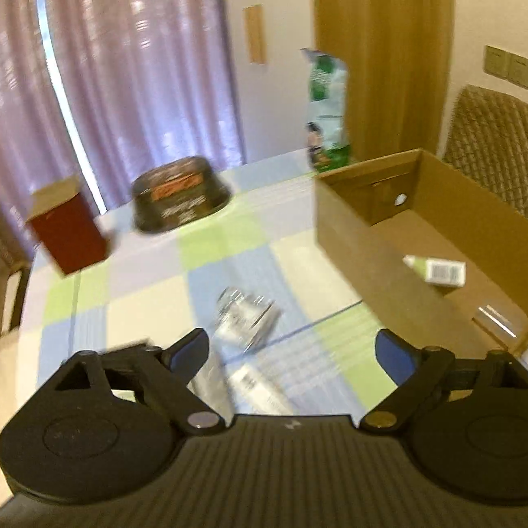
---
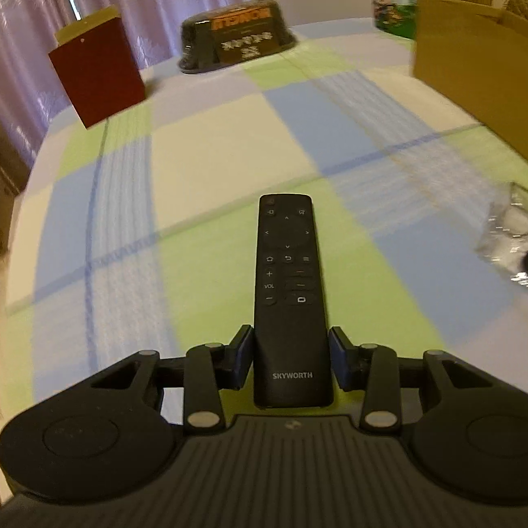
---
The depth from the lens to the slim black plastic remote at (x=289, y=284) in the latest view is 16.9 centimetres.
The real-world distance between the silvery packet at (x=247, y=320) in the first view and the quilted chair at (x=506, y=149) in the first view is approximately 80.1 centimetres.
